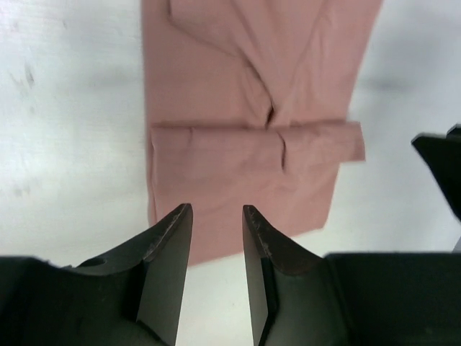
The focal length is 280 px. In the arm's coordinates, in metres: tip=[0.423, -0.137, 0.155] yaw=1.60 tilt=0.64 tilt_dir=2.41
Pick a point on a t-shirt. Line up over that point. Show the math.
T-shirt: at (252, 94)
Where the gripper would land: (157, 143)
Offset right in the image ≈ 0.093 m
Offset up in the image ≈ 0.037 m
Image right, in the arm's axes = (cos(yaw), sin(yaw)) = (cos(1.60), sin(1.60)) = (-0.029, 1.000)
Image up, in the arm's axes = (-sin(yaw), cos(yaw)) = (-1.000, -0.029)
Move = offset right · image right + offset up · image up = 0.093 · (-0.029, 1.000) + 0.037 · (-1.000, -0.029) = (-0.040, 0.092) m
New position = tip + move = (0.423, -0.137) + (-0.040, 0.092) = (0.383, -0.045) m
Length of the move = √((-0.040)² + 0.092²) = 0.100 m
Lined up to begin with (within 0.02 m)? 0.100 ≥ 0.02, so no
